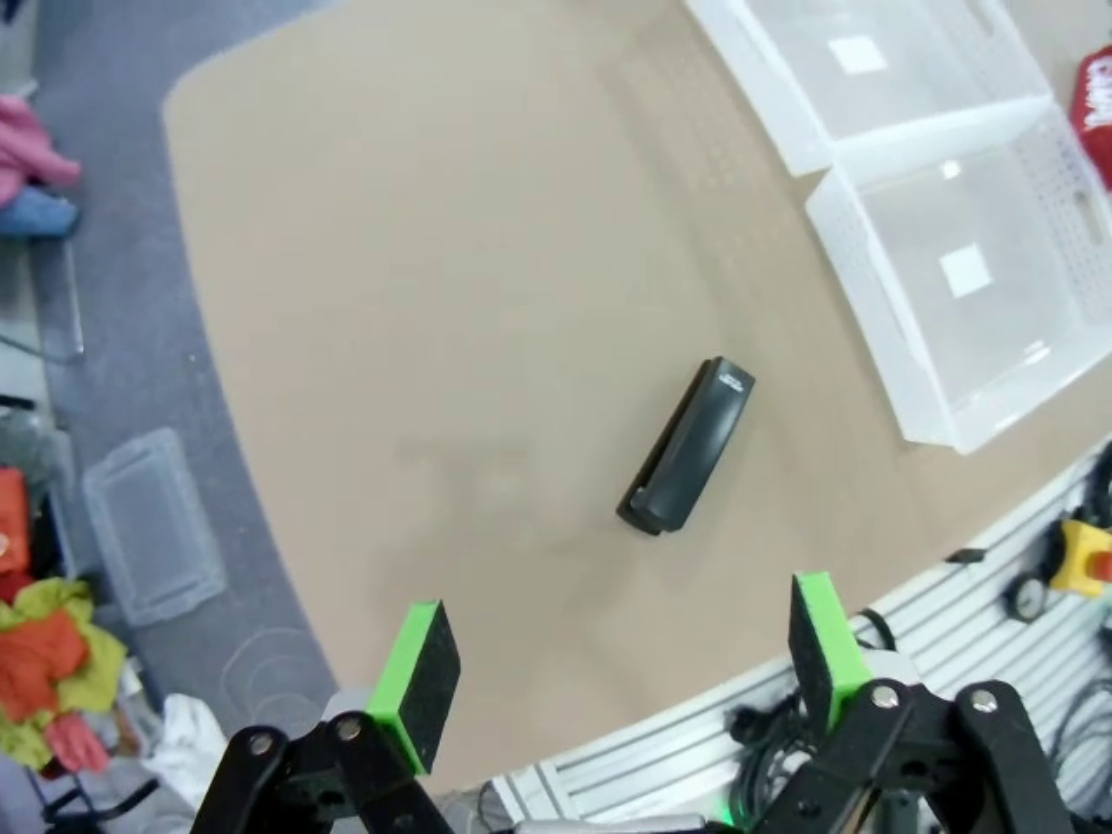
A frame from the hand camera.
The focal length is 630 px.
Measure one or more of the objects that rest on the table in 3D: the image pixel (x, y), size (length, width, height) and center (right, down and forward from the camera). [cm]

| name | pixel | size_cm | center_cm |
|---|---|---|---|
| black stapler | [662, 496] | [11.6, 3.6, 5.0] | [8.0, 1.8, 38.6] |

